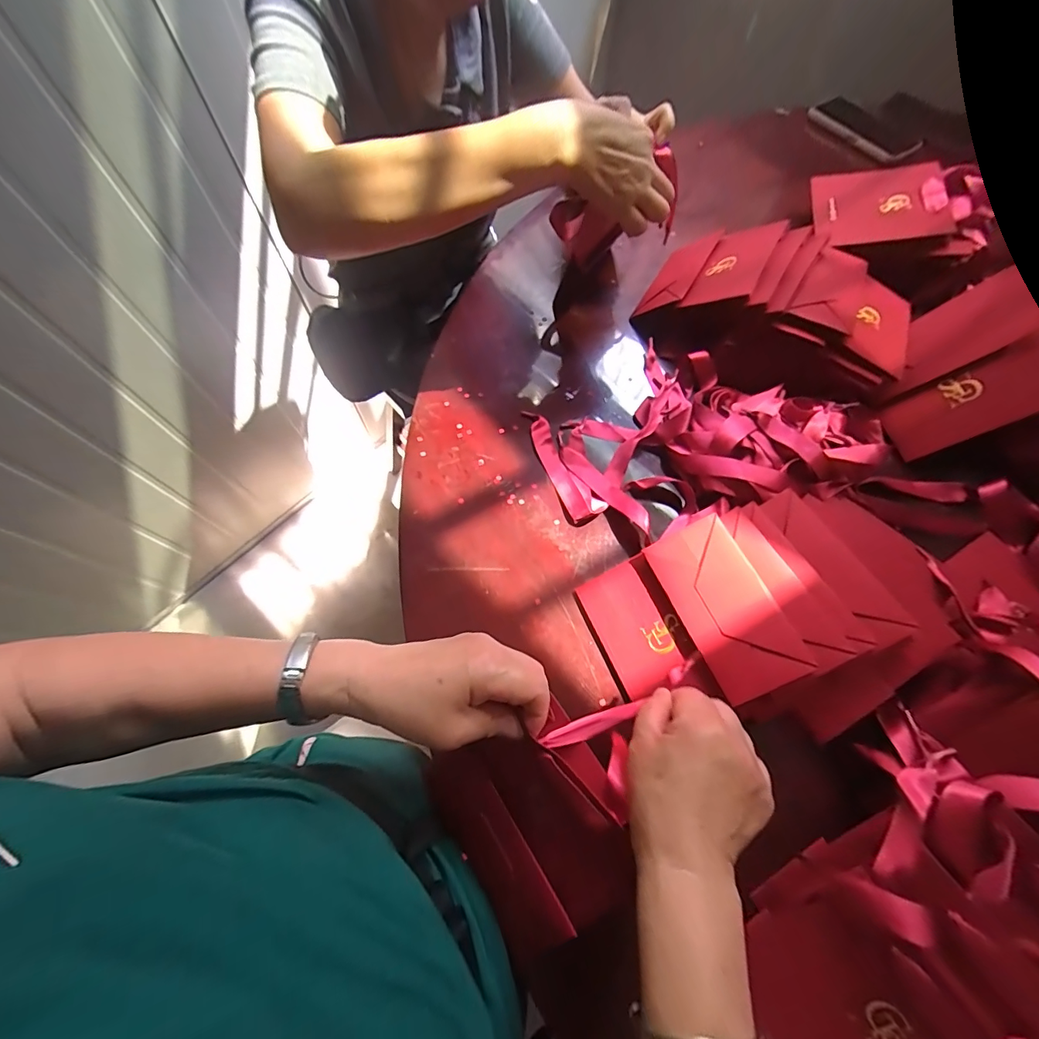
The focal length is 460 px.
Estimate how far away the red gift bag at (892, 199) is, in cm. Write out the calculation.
Endpoints: (812, 214), (948, 197)
Real span ≈ 17.4 cm
Span in the image = √((948 − 812)² + (214 − 197)²) = 137 px
Depth = focal length × real span ÷ span in the image = 460 × 17.4 ÷ 137 = 58.4 cm
